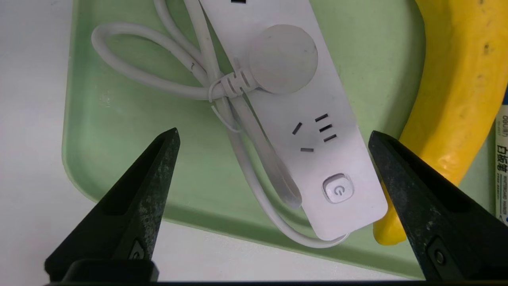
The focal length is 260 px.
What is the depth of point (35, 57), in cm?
16.0
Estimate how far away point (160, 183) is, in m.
0.095
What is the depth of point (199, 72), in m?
0.143
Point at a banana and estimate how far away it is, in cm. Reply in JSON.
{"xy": [464, 76], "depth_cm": 12.9}
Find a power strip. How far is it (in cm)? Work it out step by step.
Location: (307, 121)
Endpoints: (261, 124), (341, 84)
Size in the image = √((341 − 261)² + (124 − 84)²) = 89 px
Physical size ≈ 4.7 cm
Depth = focal length × physical size / size in the image = 260 × 4.7 / 89 = 13.7 cm
